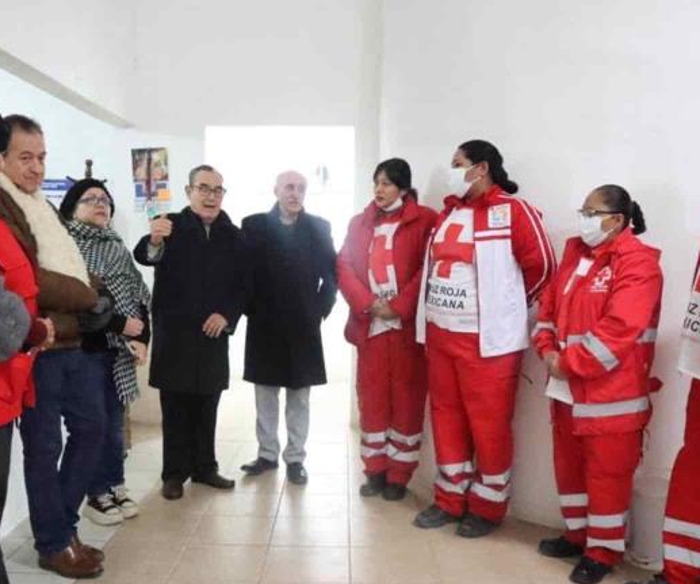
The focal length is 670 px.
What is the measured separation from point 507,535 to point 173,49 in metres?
3.38

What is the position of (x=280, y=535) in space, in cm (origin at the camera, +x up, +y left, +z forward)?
(-100, 28, 275)

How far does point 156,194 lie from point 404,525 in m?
2.55

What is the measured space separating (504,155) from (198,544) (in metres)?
2.06

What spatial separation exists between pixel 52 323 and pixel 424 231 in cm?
161

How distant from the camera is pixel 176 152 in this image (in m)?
4.21

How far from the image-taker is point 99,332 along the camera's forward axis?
264 centimetres

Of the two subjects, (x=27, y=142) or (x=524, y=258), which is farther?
(x=524, y=258)

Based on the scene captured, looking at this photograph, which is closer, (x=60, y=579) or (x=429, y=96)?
(x=60, y=579)

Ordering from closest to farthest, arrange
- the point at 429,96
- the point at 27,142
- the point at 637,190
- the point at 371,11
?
the point at 27,142
the point at 637,190
the point at 429,96
the point at 371,11

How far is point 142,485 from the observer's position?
3.31 meters

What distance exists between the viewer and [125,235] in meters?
4.30

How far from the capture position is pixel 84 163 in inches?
166

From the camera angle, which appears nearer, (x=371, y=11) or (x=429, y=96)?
(x=429, y=96)

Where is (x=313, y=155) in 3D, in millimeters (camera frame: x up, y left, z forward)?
(1144, 303, 5615)

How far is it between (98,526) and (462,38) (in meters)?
2.65

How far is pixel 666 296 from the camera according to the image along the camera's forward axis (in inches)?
101

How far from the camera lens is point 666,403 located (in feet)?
8.40

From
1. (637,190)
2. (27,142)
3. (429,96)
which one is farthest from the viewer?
(429,96)

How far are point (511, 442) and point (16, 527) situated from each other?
2.07 meters

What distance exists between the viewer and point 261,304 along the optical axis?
10.8 feet

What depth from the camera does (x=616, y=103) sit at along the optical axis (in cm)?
262

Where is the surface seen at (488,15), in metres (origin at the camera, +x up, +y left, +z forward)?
(1.21, -0.61, 2.92)
